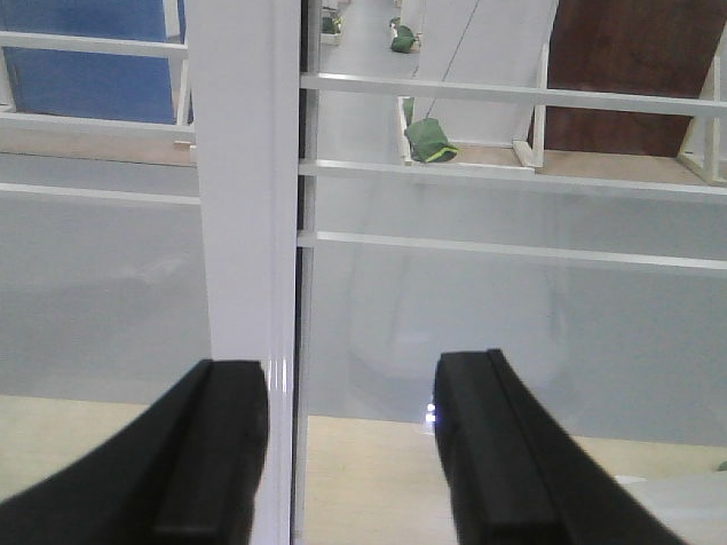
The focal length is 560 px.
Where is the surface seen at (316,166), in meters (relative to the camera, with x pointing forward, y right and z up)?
(0.417, -0.035, 0.079)

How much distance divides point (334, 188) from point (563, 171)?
17.6 cm

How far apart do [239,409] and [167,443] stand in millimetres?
14

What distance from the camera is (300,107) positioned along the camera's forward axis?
1.316ft

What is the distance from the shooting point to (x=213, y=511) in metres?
0.07

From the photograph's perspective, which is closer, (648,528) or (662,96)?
(648,528)

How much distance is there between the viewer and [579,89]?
1.357 ft

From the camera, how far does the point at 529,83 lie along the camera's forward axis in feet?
1.36

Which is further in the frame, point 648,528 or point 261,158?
point 261,158

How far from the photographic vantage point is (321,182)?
0.43 metres

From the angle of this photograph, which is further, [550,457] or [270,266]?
[270,266]

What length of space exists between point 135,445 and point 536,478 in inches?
2.24

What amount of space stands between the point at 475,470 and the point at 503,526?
10 mm

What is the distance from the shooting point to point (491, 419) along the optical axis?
0.302 ft

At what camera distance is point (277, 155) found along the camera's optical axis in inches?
16.70

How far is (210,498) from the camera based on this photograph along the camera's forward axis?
0.254 ft

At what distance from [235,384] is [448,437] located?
3.9cm

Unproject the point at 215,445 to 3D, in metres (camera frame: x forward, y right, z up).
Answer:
(0.088, -0.023, -0.027)

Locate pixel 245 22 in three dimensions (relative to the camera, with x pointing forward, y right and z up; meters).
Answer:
(0.371, -0.079, 0.168)

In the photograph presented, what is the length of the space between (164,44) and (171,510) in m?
0.41

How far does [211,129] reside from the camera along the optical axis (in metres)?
0.42
